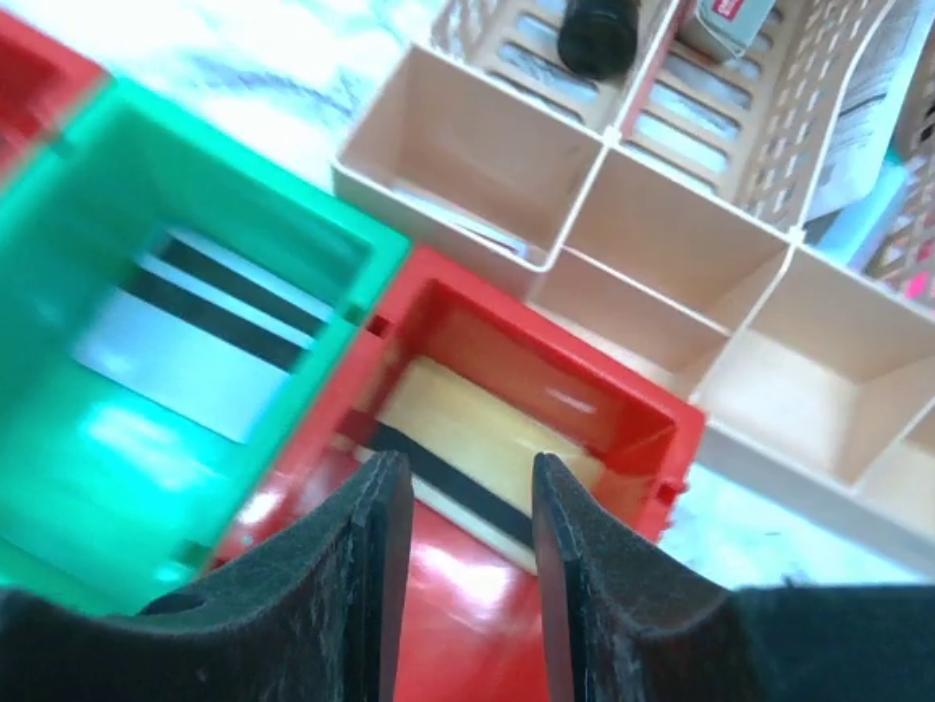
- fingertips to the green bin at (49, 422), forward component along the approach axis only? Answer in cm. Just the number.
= 7.9
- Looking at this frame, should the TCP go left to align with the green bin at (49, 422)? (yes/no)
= Yes.
